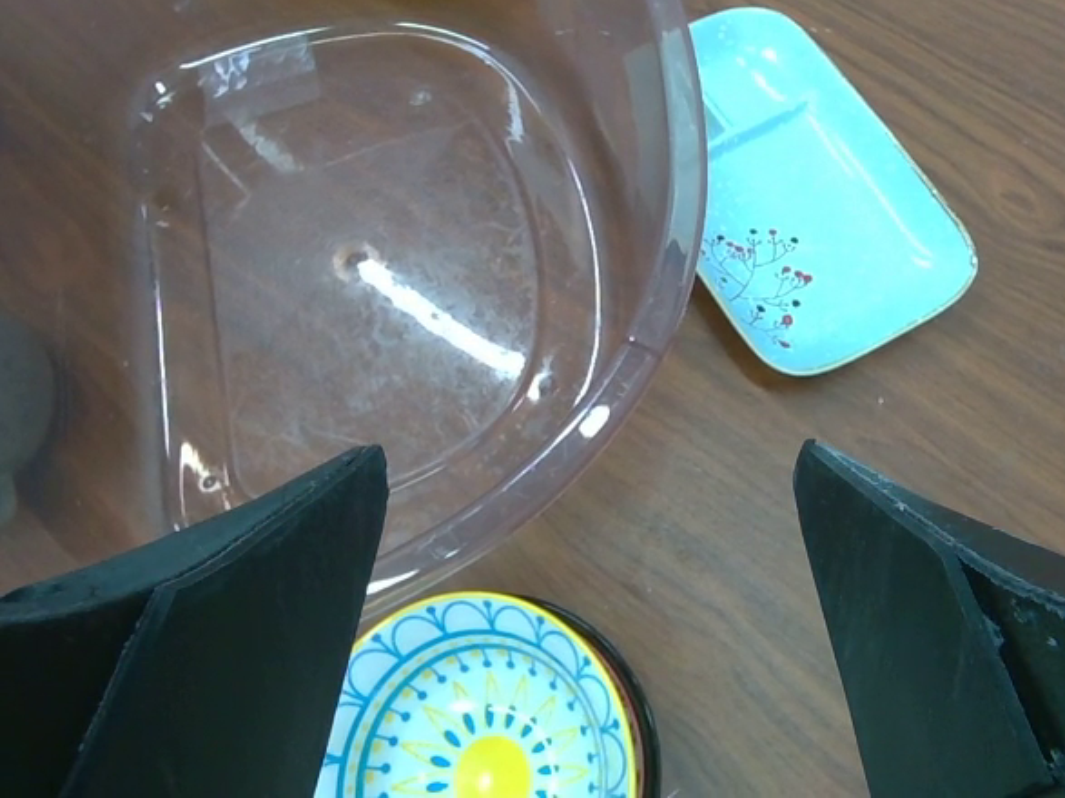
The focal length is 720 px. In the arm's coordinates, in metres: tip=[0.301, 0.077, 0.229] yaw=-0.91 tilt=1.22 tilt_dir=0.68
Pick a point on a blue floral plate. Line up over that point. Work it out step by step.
Blue floral plate: at (474, 697)
Where the gripper would land: (613, 558)
Gap right in the image ≈ -0.054 m
Gap up in the image ≈ -0.059 m
Image right, in the arm's axes = (cos(yaw), sin(yaw)) = (cos(-0.91), sin(-0.91)) = (0.614, -0.790)
Image up, in the arm's axes = (-sin(yaw), cos(yaw)) = (0.790, 0.614)
Move = gap right × image right + gap up × image up = -0.054 × (0.614, -0.790) + (-0.059) × (0.790, 0.614) = (-0.080, 0.006) m
Goal = tip + move = (0.301, 0.077) + (-0.080, 0.006) = (0.221, 0.083) m
Length of the move = √((-0.080)² + 0.006²) = 0.080 m
Already lined up (within 0.02 m)? 0.080 ≥ 0.02, so no
